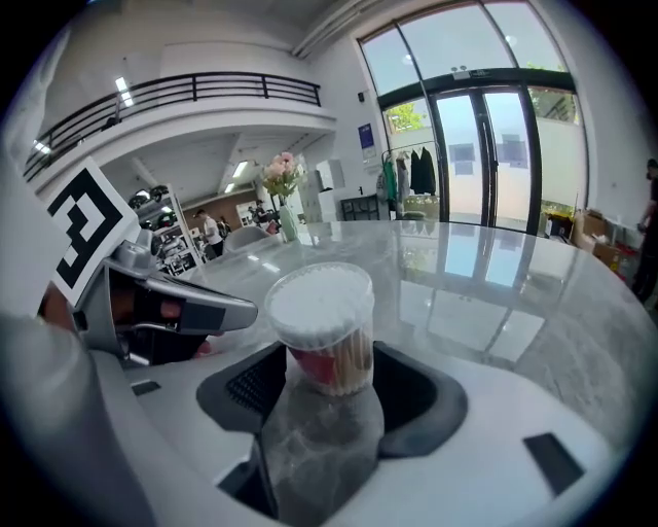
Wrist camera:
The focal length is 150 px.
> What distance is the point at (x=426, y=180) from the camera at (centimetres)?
197.7 centimetres
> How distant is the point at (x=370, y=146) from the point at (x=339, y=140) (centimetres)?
80.1 centimetres
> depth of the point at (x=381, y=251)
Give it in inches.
11.8 inches
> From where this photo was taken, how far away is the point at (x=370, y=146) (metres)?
2.436 metres
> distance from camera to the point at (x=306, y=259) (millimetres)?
338 millimetres
